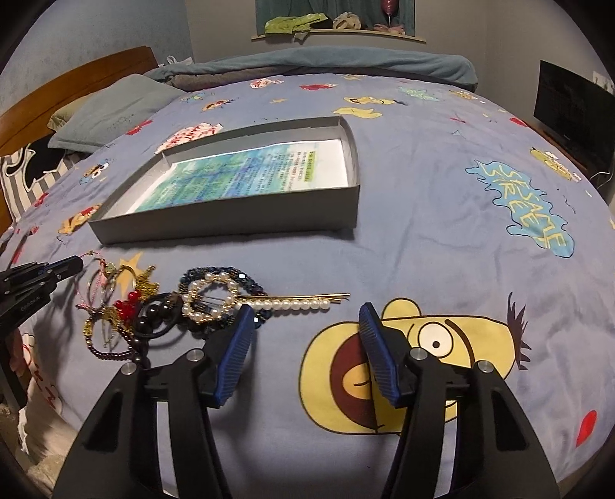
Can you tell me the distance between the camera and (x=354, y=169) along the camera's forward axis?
0.18 metres

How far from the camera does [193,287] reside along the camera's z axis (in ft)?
0.49

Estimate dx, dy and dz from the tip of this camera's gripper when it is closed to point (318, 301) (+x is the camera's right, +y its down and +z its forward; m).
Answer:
(0.007, -0.007, 0.008)

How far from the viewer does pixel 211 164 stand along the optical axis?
0.30 m

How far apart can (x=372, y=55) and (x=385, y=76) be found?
132 mm

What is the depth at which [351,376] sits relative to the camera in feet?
0.36

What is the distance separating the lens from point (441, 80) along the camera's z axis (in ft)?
2.52

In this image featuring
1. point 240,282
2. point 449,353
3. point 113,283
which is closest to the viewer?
point 449,353

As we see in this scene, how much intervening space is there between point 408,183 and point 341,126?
0.12 m

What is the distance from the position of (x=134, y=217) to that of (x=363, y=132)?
322 millimetres

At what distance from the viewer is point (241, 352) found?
9.1 cm

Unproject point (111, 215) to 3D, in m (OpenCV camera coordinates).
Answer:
(-0.248, -0.047, 0.227)

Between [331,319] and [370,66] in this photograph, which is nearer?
[331,319]

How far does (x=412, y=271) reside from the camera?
5.64 inches

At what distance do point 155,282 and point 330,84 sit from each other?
32.55 inches

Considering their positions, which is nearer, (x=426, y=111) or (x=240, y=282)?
(x=240, y=282)

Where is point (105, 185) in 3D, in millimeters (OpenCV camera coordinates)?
(-417, -140, 352)

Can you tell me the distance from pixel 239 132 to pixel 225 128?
176 millimetres

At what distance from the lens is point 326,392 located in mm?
109

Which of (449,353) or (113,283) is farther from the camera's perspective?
(113,283)

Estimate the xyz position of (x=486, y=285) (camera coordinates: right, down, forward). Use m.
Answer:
(0.125, 0.023, 0.126)

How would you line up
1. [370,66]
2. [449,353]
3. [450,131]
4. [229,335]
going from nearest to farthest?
[229,335], [449,353], [450,131], [370,66]

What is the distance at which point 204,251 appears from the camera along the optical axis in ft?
0.59

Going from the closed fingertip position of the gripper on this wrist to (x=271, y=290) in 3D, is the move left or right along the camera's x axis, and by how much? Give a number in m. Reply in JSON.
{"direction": "left", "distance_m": 0.022}

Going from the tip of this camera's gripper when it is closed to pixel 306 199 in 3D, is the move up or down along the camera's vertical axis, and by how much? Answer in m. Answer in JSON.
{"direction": "up", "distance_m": 0.071}

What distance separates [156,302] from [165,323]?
23 mm

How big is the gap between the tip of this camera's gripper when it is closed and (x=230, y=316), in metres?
0.05
